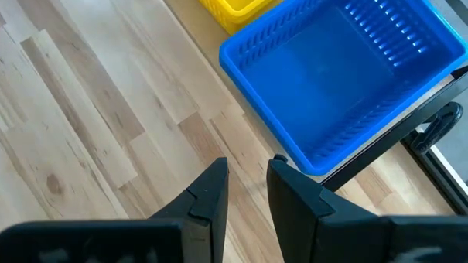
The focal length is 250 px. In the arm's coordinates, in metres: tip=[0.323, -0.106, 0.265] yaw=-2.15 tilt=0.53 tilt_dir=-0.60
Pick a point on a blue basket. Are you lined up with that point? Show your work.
Blue basket: pixel (344, 70)
Going straight down, the gripper lands at: (230, 168)
Offset right in the image ≈ 0.109 m
Offset up in the image ≈ 0.095 m
Image right, in the arm's axes = (cos(yaw), sin(yaw)) = (cos(-2.15), sin(-2.15)) = (-0.547, -0.837)
Image up, in the arm's axes = (-sin(yaw), cos(yaw)) = (0.837, -0.547)
Move = offset right * image right + offset up * image up = 0.109 * (-0.547, -0.837) + 0.095 * (0.837, -0.547) = (0.020, -0.143) m
New position = tip + move = (0.323, -0.106) + (0.020, -0.143) = (0.343, -0.249) m
Distance to move = sqrt(0.020^2 + (-0.143)^2) = 0.144 m
Lined up (within 0.02 m)? 0.144 >= 0.02, so no
